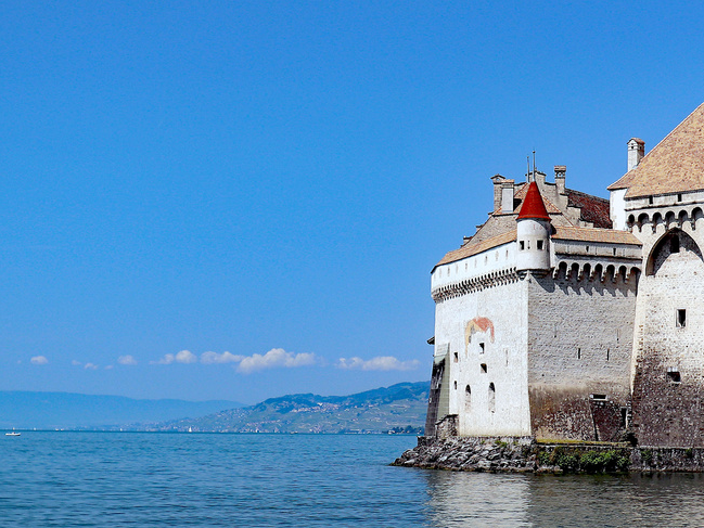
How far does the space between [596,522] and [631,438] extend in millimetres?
23035

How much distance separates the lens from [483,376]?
6227 cm

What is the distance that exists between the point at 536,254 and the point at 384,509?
749 inches

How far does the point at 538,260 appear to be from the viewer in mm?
57492

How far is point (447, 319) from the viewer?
2699 inches

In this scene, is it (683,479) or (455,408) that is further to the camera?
(455,408)

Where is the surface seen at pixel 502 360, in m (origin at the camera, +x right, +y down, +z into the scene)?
(7.23, 4.62, 59.92)

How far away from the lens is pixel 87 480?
68.9 metres

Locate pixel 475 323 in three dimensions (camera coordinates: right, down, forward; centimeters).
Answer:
(628, 303, 6348)

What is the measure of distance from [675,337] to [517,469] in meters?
9.38

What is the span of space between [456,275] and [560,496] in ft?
79.4

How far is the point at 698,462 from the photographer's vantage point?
55.0 meters

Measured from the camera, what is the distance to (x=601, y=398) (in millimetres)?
58139

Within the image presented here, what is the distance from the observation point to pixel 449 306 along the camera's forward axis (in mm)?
68175

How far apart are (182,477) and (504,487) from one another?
2834cm

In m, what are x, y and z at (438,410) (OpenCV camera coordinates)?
(4.80, 8.05, 69.05)

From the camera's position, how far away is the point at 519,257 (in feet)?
191

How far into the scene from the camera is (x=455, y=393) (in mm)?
66076

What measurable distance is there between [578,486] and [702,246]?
46.2ft
